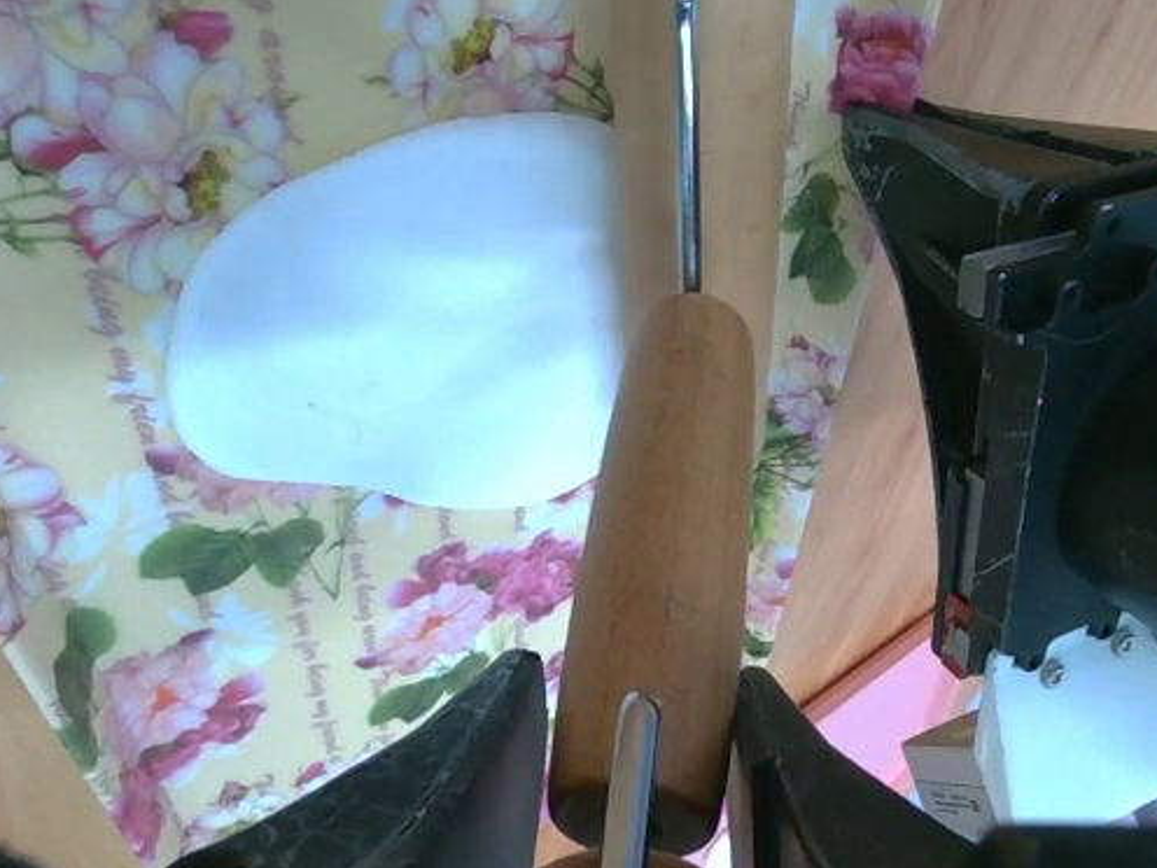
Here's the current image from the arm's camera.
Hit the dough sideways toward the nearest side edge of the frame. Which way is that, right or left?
Left

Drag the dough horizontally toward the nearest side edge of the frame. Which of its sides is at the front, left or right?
Left

